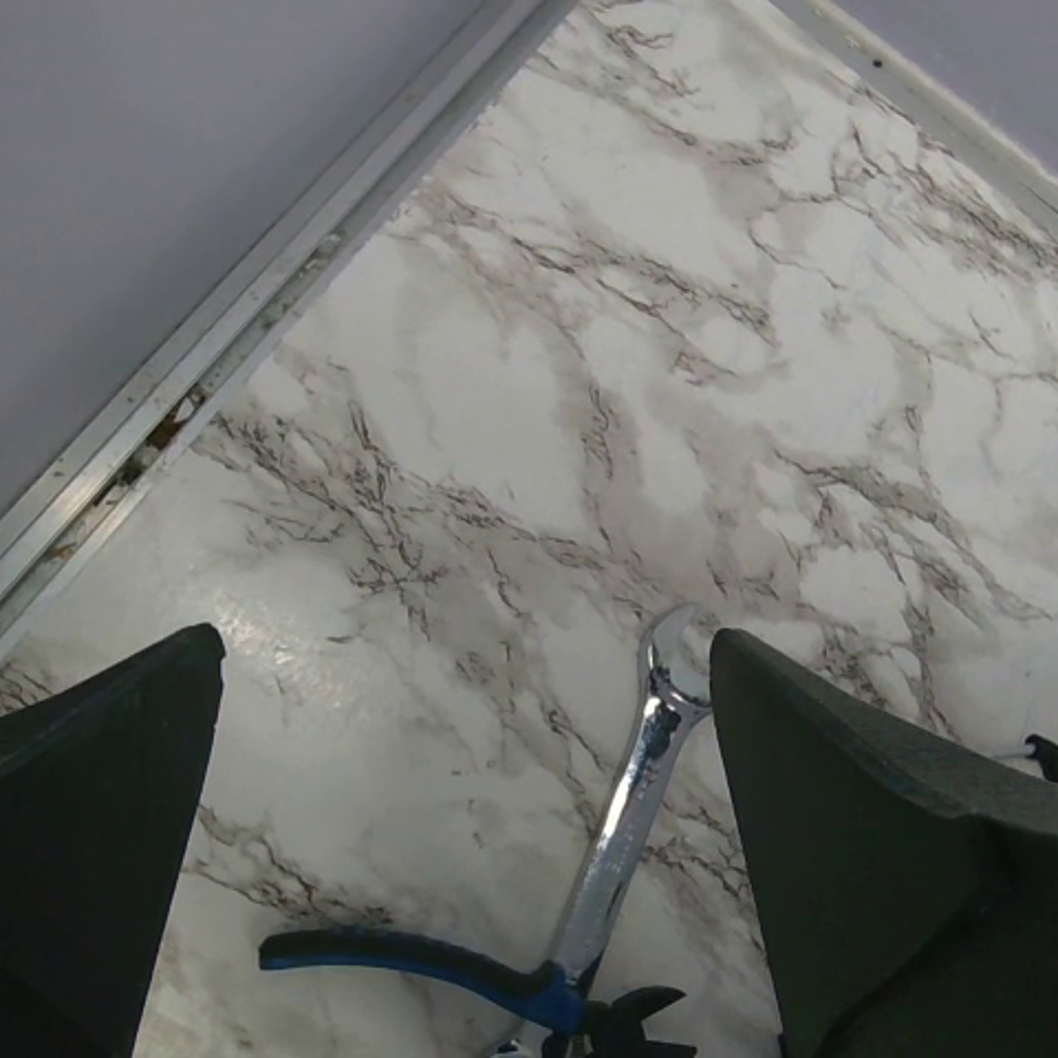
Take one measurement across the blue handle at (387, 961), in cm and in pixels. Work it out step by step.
Real size ~ 11.2 cm
Endpoints: (276, 936), (584, 1005)
Size in the image = sqrt((584 - 276)**2 + (1005 - 936)**2) = 316 px
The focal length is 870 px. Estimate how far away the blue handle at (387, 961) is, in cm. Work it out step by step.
Distance = focal length * real size / size in the image = 870 * 11.2 / 316 = 30.8 cm
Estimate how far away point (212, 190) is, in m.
0.331
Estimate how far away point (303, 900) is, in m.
0.302
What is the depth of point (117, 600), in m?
0.309
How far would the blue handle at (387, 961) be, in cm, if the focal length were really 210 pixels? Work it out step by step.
Distance = focal length * real size / size in the image = 210 * 11.2 / 316 = 7.4 cm
